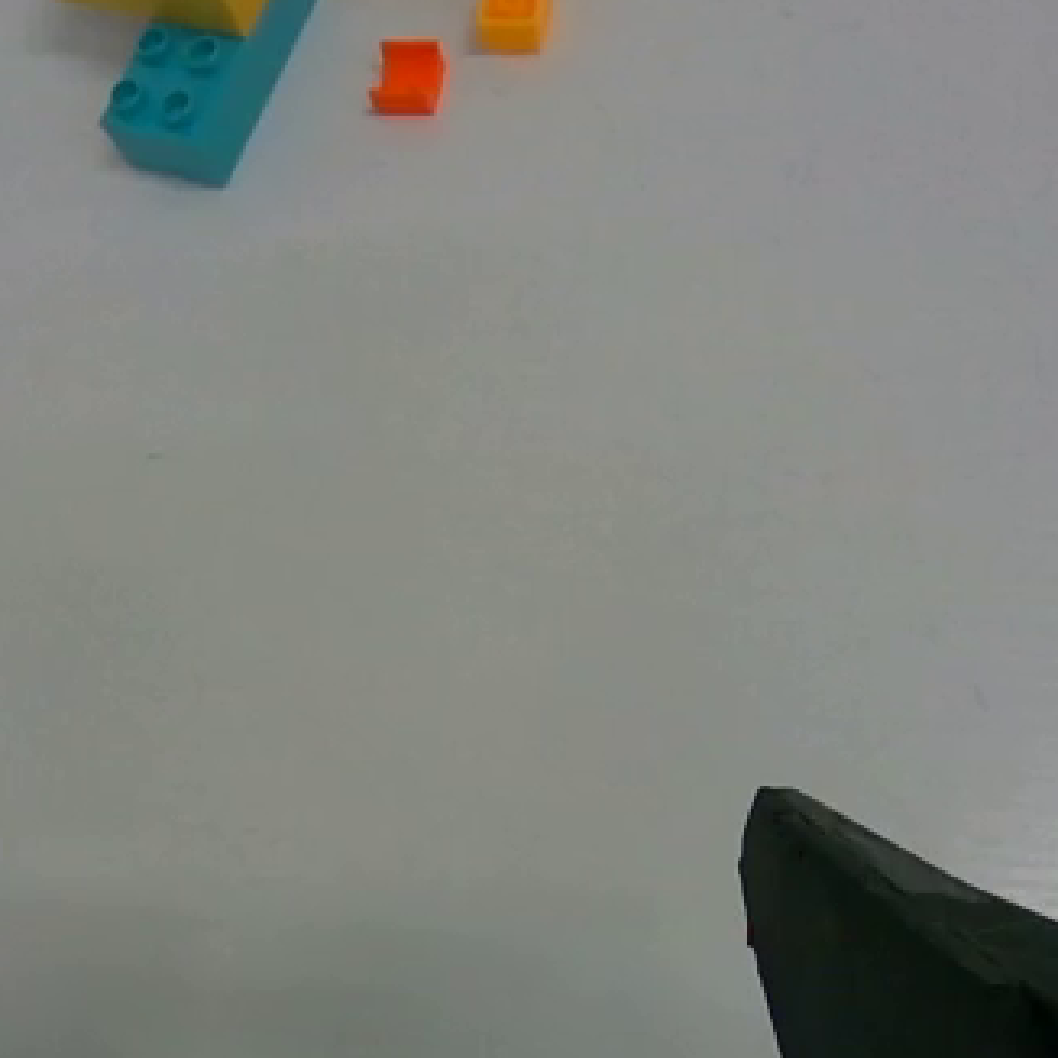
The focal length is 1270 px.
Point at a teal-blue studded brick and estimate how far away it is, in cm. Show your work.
Pixel: (208, 92)
Edges: (150, 26), (272, 86)
Apparent span = sqrt((272 - 150)**2 + (86 - 26)**2) = 136 px
Real span ~ 3.4 cm
Distance = focal length * real span / apparent span = 1270 * 3.4 / 136 = 31.8 cm
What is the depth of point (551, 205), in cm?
30.7
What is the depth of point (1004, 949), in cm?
9.3
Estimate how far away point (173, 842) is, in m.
0.295
